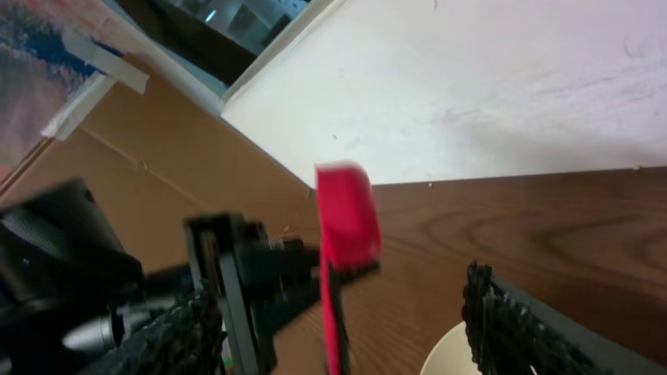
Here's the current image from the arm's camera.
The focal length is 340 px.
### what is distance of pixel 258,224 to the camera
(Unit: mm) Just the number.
233

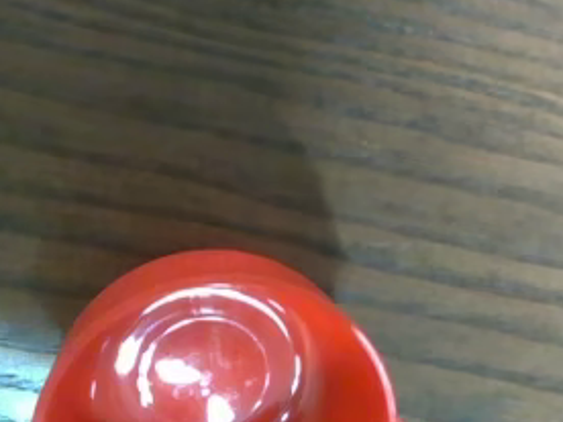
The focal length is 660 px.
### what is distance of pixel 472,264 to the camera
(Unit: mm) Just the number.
155

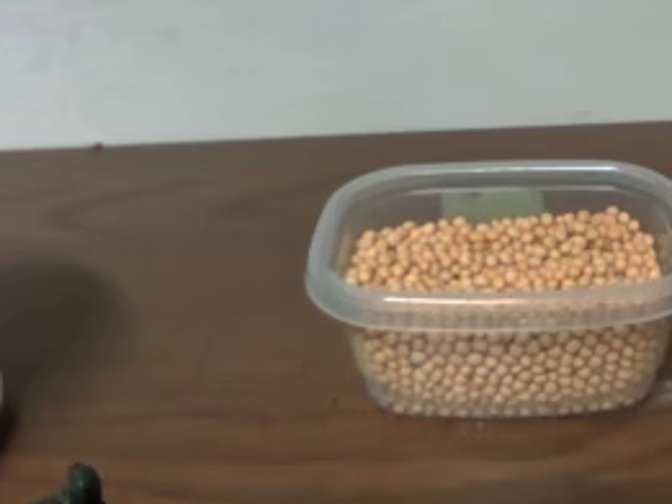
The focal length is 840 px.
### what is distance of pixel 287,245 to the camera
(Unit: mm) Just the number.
490

